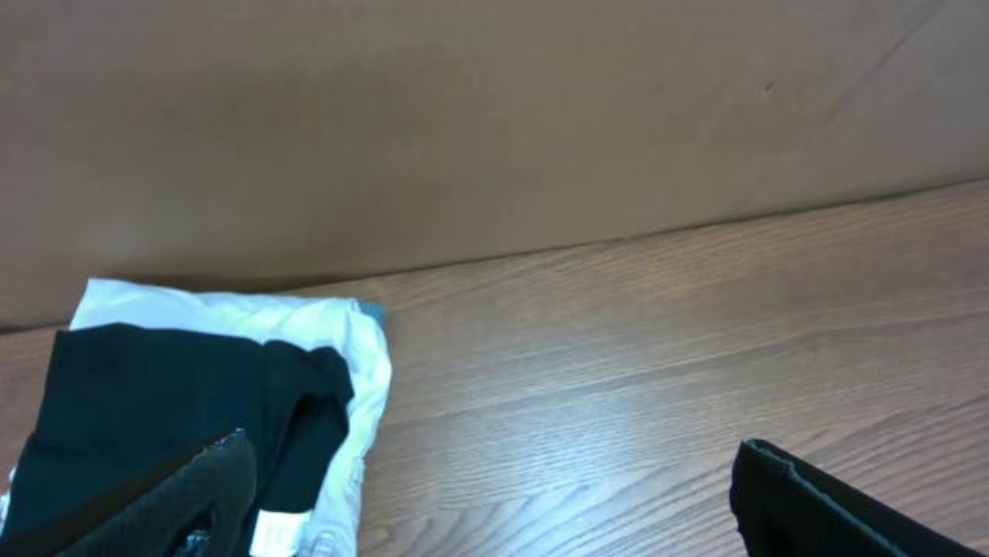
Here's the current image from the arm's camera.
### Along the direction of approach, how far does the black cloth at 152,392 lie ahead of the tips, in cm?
The black cloth at 152,392: 19.8 centimeters.

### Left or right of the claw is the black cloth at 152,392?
I'd say left.

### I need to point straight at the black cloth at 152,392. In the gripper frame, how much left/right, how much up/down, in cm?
It's 23.3 centimeters left and 14.4 centimeters down.

